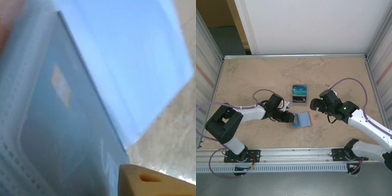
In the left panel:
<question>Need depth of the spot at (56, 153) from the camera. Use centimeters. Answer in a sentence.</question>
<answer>In this image, the depth of the spot at (56, 153) is roughly 7.2 centimeters.</answer>
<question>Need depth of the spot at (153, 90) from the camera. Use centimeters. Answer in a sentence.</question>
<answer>In this image, the depth of the spot at (153, 90) is roughly 15.5 centimeters.</answer>
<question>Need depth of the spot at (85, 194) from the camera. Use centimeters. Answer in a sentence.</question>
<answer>In this image, the depth of the spot at (85, 194) is roughly 8.2 centimeters.</answer>
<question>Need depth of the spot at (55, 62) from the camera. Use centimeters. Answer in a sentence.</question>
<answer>In this image, the depth of the spot at (55, 62) is roughly 8.3 centimeters.</answer>
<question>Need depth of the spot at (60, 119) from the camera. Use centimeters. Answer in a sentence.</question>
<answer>In this image, the depth of the spot at (60, 119) is roughly 7.8 centimeters.</answer>
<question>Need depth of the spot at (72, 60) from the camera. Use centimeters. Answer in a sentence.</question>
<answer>In this image, the depth of the spot at (72, 60) is roughly 9.9 centimeters.</answer>
